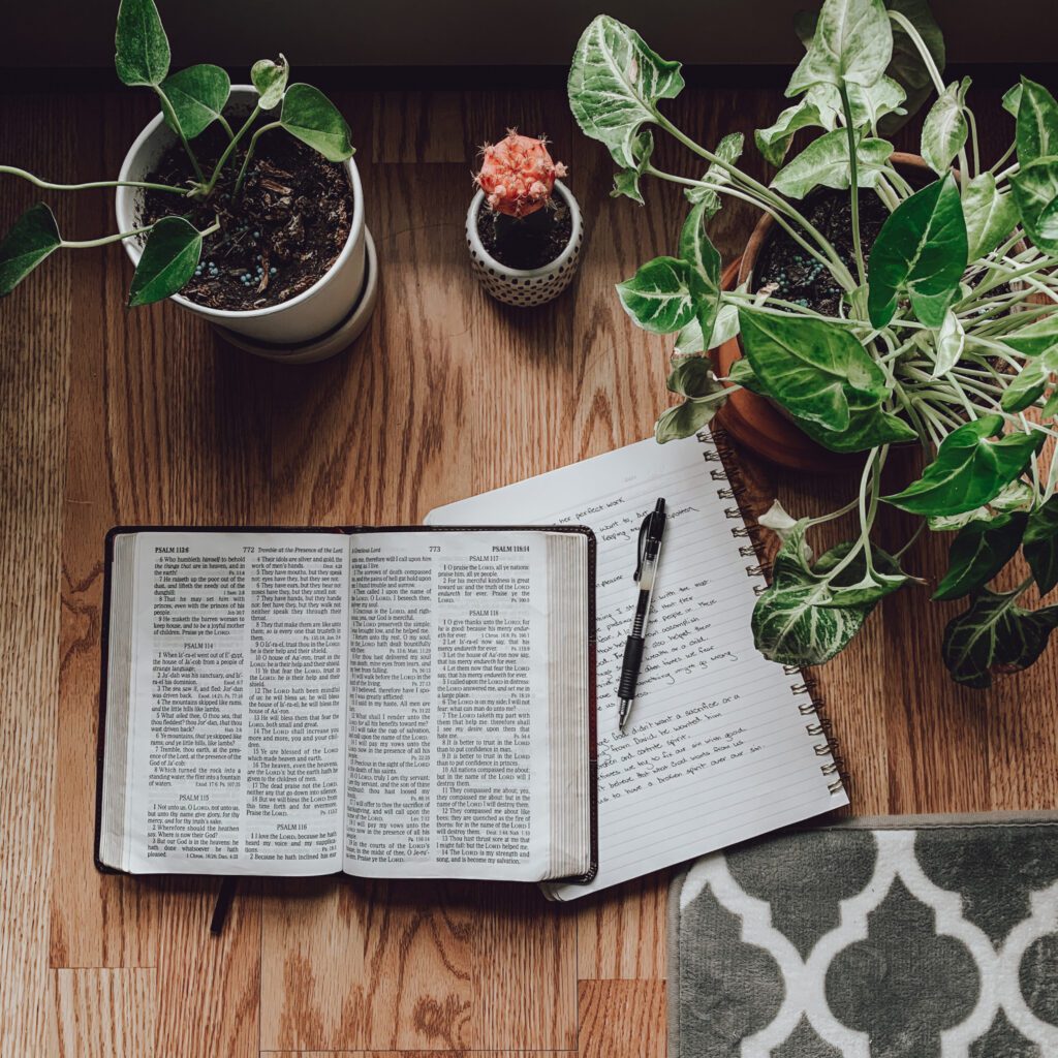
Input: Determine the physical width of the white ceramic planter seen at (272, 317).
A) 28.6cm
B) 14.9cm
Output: B
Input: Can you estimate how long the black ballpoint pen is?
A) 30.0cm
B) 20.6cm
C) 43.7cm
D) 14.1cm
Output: D
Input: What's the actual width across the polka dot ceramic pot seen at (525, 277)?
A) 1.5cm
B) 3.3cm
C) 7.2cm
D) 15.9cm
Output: C
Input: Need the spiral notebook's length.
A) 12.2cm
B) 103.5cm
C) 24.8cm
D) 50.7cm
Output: C
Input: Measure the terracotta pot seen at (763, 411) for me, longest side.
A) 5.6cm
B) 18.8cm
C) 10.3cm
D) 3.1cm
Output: B
